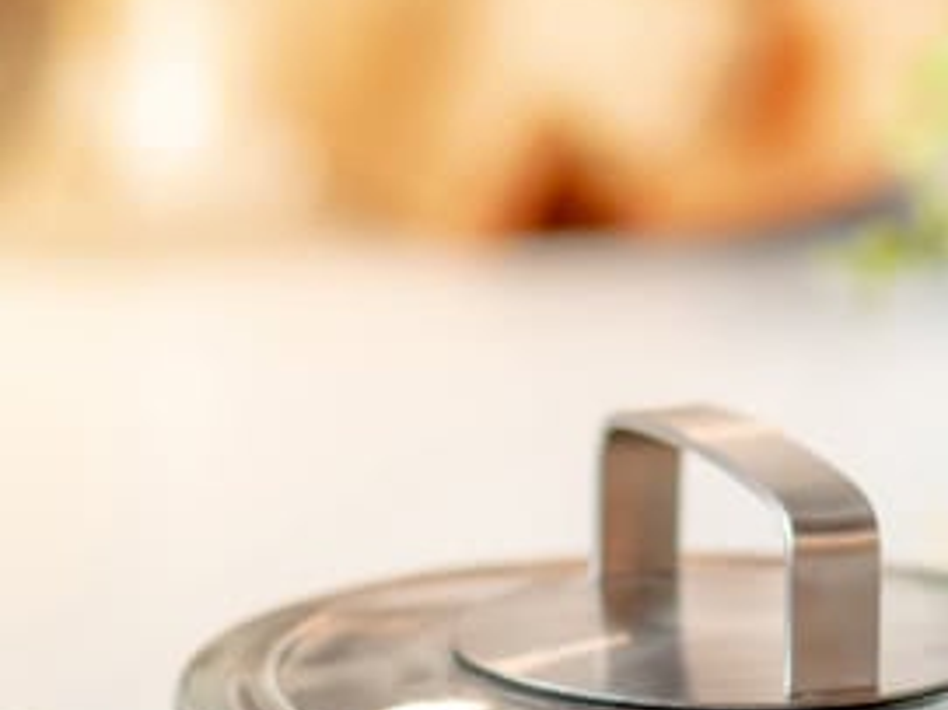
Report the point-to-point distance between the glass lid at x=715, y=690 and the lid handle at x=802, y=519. Approx. 3.1 cm.
